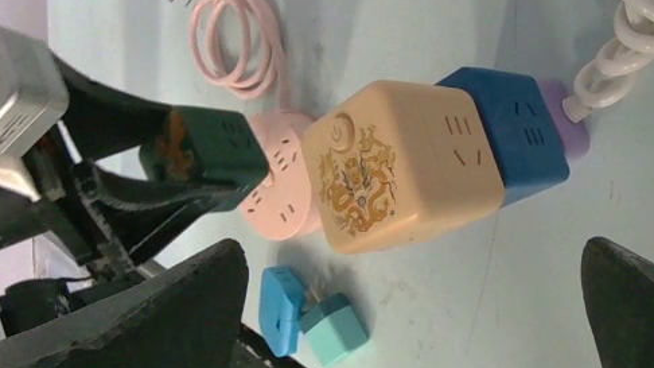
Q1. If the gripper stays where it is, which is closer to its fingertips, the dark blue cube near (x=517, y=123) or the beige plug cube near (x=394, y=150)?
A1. The beige plug cube.

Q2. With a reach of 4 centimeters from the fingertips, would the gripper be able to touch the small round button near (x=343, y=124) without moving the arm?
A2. No.

